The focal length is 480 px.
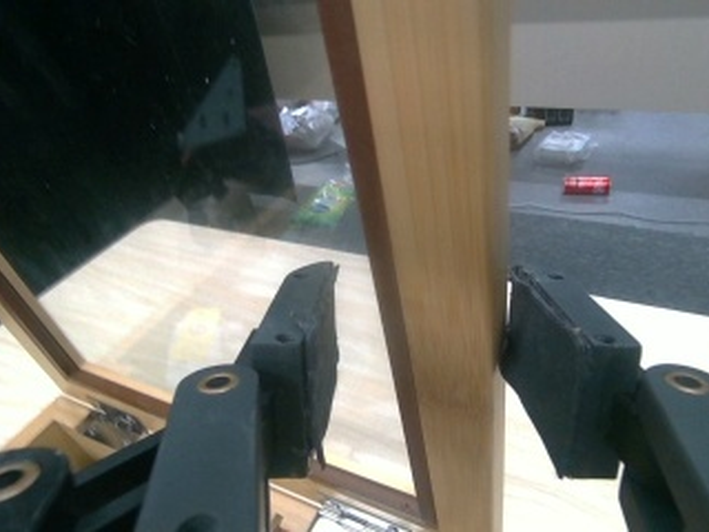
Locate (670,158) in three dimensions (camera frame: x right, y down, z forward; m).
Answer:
(1.121, -0.382, 1.645)

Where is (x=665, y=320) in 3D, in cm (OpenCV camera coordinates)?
(21.2, 3.7, 31.6)

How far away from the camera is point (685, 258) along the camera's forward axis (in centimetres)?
124.7

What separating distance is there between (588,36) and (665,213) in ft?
1.90

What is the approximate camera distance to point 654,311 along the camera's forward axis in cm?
32.4

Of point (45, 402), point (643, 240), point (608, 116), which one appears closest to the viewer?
point (45, 402)

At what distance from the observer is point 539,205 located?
1.55 m

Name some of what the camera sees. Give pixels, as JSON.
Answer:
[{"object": "glass pane", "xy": [185, 222]}]

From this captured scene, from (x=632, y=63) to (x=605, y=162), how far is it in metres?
0.51

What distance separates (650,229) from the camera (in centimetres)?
136.1

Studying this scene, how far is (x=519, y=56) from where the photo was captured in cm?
134.8

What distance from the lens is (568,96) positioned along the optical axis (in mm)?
1363

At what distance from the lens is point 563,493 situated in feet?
0.79

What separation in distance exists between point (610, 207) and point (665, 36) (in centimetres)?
49.9

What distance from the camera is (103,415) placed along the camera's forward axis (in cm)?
24.2

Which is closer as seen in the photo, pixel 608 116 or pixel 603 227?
pixel 603 227

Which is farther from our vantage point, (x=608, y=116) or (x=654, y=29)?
(x=608, y=116)

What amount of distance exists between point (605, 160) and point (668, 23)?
60.3 cm
